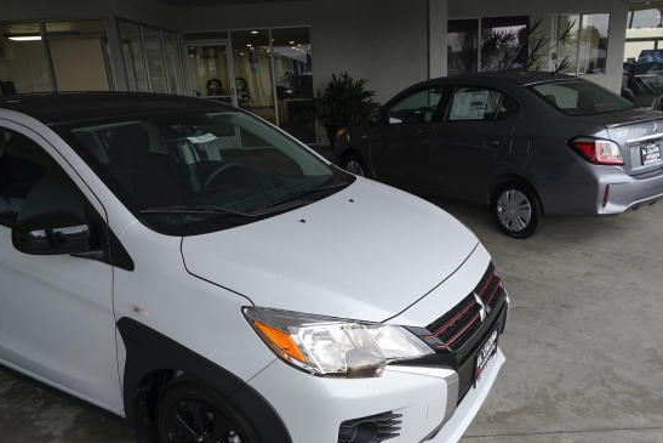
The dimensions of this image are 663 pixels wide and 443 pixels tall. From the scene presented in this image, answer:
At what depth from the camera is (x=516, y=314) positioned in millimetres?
3945

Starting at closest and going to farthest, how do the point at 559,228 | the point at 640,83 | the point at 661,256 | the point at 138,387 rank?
the point at 138,387 → the point at 661,256 → the point at 559,228 → the point at 640,83

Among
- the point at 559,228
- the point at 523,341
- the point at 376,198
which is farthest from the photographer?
the point at 559,228

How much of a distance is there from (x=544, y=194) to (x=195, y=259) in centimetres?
389

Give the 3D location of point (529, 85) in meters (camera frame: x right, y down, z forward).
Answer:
(1.90, -1.29, 5.27)

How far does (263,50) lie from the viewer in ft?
44.1

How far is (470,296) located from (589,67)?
12634 millimetres

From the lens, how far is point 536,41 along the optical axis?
12.7 m

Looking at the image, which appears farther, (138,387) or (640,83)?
(640,83)

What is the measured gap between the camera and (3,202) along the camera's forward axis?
109 inches

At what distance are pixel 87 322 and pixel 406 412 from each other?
135 cm

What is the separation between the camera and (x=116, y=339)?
7.61 ft

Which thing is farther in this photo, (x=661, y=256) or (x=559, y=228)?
(x=559, y=228)

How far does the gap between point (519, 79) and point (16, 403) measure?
4.83m

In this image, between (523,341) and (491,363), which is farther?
(523,341)

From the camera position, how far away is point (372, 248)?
2.31 m

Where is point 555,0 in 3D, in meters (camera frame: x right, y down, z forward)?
(5.06, -4.95, 12.42)

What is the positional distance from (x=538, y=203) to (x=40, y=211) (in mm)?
4167

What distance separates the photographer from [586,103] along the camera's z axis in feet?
17.3

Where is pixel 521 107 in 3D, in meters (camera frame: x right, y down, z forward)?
(1.81, -1.07, 5.21)

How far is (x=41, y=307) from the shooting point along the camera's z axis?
2.57m

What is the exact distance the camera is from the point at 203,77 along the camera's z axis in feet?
45.1

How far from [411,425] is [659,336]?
7.96ft
